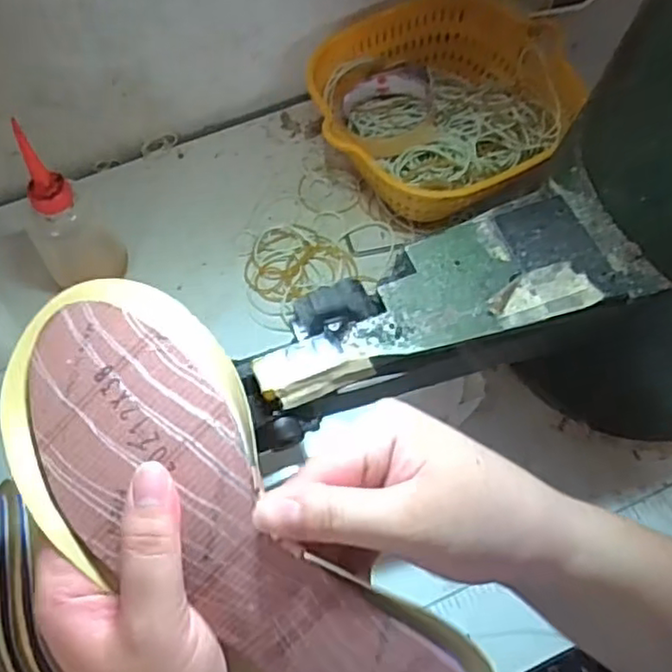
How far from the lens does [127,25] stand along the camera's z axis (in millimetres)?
510

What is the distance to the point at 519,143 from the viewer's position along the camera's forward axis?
55.6cm

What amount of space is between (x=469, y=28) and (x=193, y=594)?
0.549 metres

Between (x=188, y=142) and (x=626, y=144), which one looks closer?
(x=626, y=144)

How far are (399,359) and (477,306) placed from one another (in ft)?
0.167

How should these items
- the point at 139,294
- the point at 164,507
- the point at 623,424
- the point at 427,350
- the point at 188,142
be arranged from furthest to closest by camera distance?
the point at 188,142 > the point at 623,424 > the point at 427,350 > the point at 139,294 > the point at 164,507

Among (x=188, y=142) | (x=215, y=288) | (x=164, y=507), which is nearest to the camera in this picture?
(x=164, y=507)

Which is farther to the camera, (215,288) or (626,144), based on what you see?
(215,288)

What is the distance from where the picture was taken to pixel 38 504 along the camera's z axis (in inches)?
10.22

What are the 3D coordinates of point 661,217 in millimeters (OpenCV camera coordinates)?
(169, -62, 353)

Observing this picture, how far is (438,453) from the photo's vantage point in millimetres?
259

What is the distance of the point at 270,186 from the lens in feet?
1.973

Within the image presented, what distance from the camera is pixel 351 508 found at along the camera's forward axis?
0.822 feet

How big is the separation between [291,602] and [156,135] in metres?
0.480

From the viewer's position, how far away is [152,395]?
26.1 cm

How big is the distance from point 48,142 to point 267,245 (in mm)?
210

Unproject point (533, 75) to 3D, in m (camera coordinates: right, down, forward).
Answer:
(0.172, -0.228, 0.588)

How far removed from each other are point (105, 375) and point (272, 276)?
0.998 feet

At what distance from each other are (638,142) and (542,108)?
0.260 m

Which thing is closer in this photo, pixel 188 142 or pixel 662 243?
pixel 662 243

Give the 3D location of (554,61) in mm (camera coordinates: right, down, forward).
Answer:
(185, -233, 572)

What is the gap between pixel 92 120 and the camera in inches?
22.17

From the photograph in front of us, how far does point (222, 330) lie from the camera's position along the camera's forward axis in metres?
0.543
